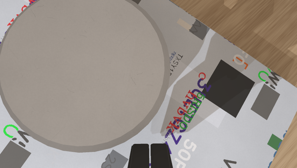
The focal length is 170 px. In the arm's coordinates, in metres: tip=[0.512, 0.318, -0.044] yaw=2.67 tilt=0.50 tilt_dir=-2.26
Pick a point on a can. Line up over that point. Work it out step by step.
Can: at (83, 72)
Spot straight below the gripper: (145, 149)
Error right in the picture ≈ -0.033 m
Error up in the picture ≈ 0.047 m
Picture right, in the arm's axes = (cos(yaw), sin(yaw)) = (cos(2.67), sin(2.67)) = (-0.891, 0.454)
Picture up, in the arm's axes = (-sin(yaw), cos(yaw)) = (-0.454, -0.891)
Move = error right · picture right + error up · picture up = -0.033 · (-0.891, 0.454) + 0.047 · (-0.454, -0.891) = (0.008, -0.057) m
Goal = tip + move = (0.512, 0.318) + (0.008, -0.057) = (0.520, 0.261) m
Length of the move = √(0.008² + (-0.057)²) = 0.058 m
Lined up before the move (within 0.02 m)? 0.058 ≥ 0.02, so no
